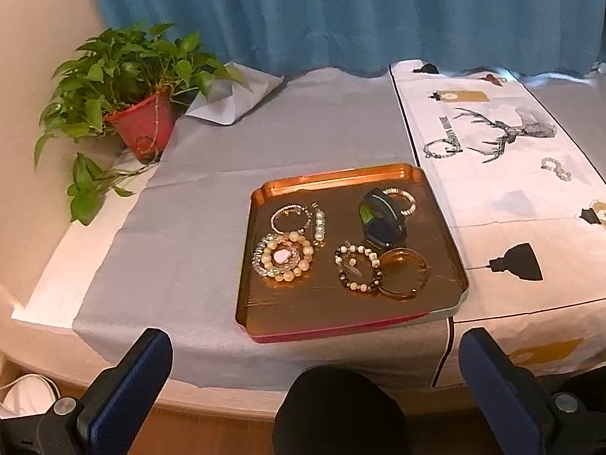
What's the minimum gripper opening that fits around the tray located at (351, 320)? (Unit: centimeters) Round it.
I'd put it at 26 centimeters.
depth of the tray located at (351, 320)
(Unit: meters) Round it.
Somewhere near 0.35 meters.
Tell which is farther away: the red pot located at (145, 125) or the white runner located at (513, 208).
The red pot is deeper.
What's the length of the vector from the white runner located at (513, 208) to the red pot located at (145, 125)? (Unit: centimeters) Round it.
Around 67 centimeters.
